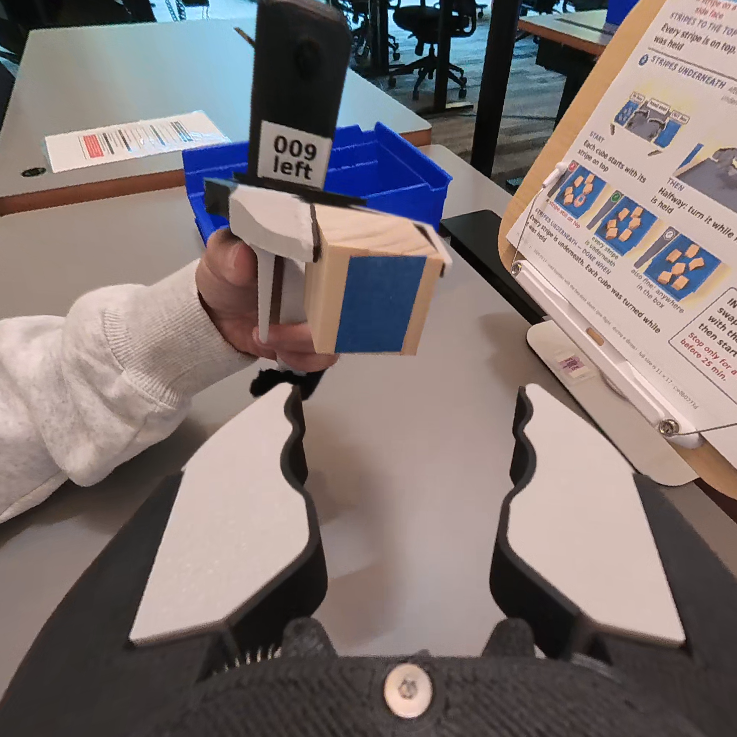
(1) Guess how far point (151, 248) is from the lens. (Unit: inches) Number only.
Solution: 24.1
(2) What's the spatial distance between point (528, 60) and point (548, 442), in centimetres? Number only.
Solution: 537.2
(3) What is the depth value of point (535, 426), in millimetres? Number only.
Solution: 99
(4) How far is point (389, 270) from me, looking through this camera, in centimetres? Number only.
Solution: 13.4
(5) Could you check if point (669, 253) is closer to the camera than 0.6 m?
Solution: yes
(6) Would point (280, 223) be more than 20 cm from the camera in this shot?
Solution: no
